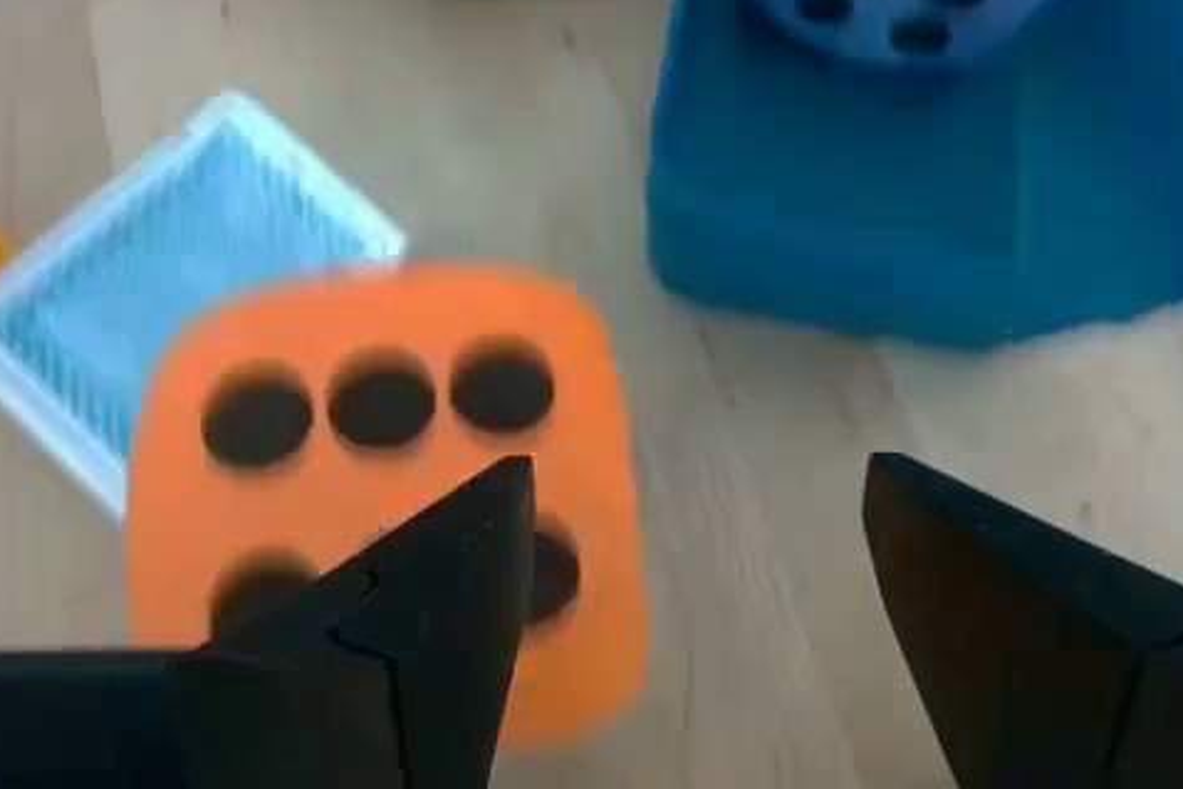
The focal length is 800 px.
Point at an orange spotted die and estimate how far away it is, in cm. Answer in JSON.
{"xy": [382, 493], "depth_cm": 12.2}
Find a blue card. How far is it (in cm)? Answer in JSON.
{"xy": [172, 305], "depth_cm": 18.9}
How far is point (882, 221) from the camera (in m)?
0.235
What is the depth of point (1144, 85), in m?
0.203
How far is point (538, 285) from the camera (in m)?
0.138
